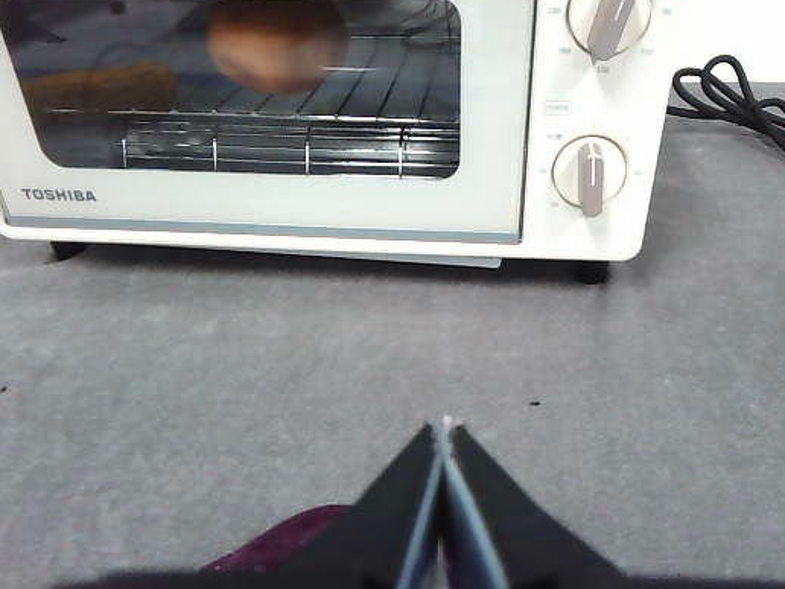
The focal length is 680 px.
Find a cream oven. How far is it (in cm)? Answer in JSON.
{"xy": [502, 87], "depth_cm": 33.0}
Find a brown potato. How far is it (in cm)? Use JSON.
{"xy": [273, 43], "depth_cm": 32.8}
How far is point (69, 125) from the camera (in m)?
0.35
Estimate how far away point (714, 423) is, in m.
0.31
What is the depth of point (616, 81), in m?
0.32
